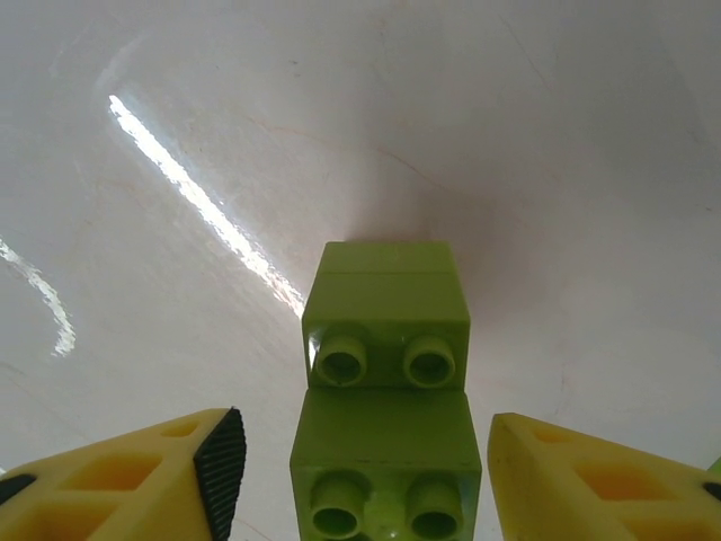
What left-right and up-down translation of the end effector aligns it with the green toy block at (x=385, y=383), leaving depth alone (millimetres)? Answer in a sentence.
The gripper is lined up with the green toy block at (x=385, y=383) once it moves 4 millimetres to the right and 10 millimetres up.

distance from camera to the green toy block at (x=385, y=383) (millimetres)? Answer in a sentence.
By my estimate, the green toy block at (x=385, y=383) is 91 millimetres from the camera.

